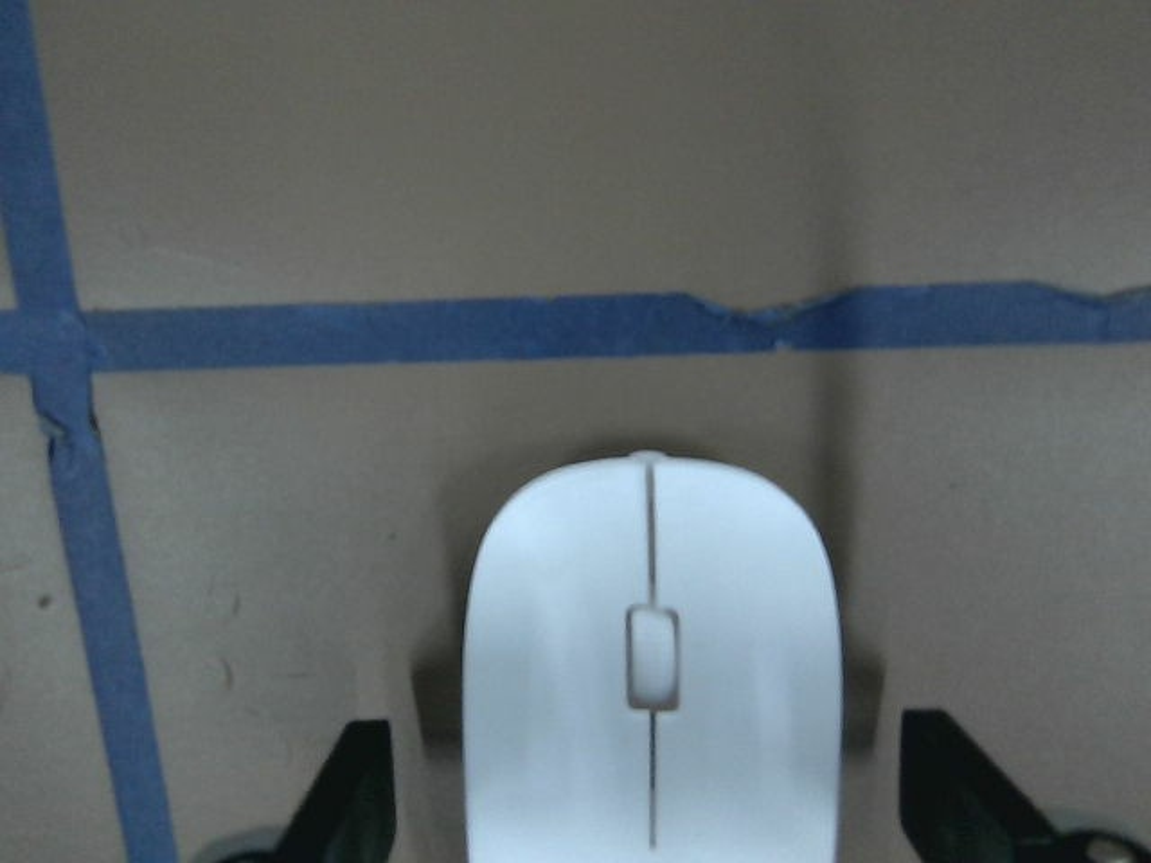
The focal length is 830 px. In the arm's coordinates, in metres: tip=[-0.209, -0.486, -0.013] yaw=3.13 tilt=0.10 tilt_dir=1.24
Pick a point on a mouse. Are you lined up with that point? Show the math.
Mouse: pixel (653, 664)
Going straight down, the gripper lands at: (642, 738)
Offset right in the picture ≈ 0.001 m
Offset up in the picture ≈ 0.031 m
Picture right, in the arm's axes = (cos(yaw), sin(yaw)) = (cos(3.13), sin(3.13)) = (-1.000, 0.012)
Picture up, in the arm's axes = (-sin(yaw), cos(yaw)) = (-0.012, -1.000)
Move = offset right × picture right + offset up × picture up = 0.001 × (-1.000, 0.012) + 0.031 × (-0.012, -1.000) = (-0.001, -0.031) m
New position = tip + move = (-0.209, -0.486) + (-0.001, -0.031) = (-0.210, -0.517) m
Distance to move = √((-0.001)² + (-0.031)²) = 0.031 m
Lined up (within 0.02 m)? 0.031 ≥ 0.02, so no
